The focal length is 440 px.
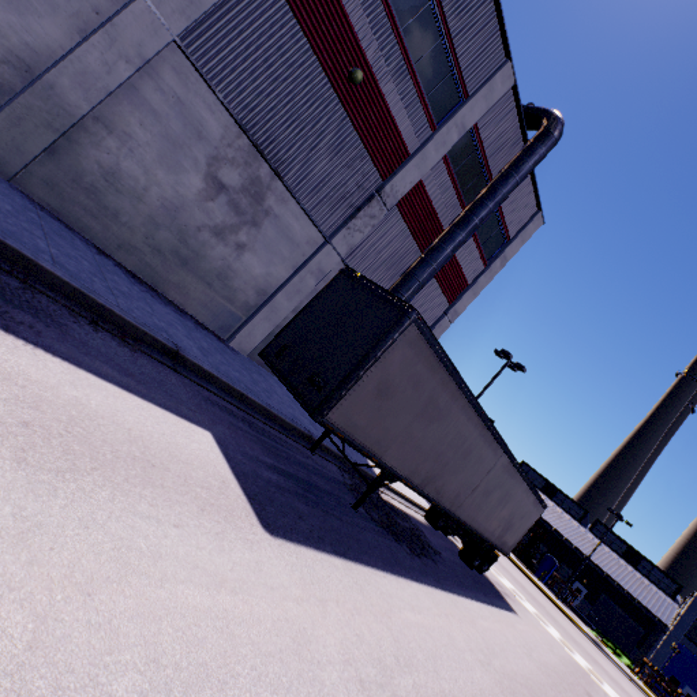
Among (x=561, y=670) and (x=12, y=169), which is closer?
(x=12, y=169)

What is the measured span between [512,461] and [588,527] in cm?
5760

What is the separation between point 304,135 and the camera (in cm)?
1307

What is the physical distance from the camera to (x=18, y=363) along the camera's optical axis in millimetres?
4830

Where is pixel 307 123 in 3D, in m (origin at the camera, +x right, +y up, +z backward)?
(-1.19, 6.81, -12.93)

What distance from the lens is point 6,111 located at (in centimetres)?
926

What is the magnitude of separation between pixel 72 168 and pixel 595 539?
6374 cm

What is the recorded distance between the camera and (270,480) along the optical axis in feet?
25.7

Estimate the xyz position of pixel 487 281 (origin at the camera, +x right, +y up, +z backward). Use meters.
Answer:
(7.24, 3.49, -21.86)

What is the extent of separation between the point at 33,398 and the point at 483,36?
57.2ft

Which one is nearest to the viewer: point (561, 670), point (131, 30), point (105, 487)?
point (105, 487)

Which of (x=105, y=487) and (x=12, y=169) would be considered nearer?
(x=105, y=487)

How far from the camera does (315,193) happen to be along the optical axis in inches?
561

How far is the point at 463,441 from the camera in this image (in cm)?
1187

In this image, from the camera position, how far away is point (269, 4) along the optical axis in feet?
35.6

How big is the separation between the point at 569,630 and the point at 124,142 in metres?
34.6

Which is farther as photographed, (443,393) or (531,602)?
(531,602)

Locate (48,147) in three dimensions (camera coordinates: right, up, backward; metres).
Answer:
(-6.57, 4.46, -9.95)

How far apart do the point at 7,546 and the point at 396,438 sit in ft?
25.4

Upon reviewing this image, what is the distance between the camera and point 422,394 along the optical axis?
975cm

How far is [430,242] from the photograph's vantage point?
60.3 feet

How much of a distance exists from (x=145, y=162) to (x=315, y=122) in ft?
16.5

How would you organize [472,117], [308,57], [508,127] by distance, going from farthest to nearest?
[508,127], [472,117], [308,57]
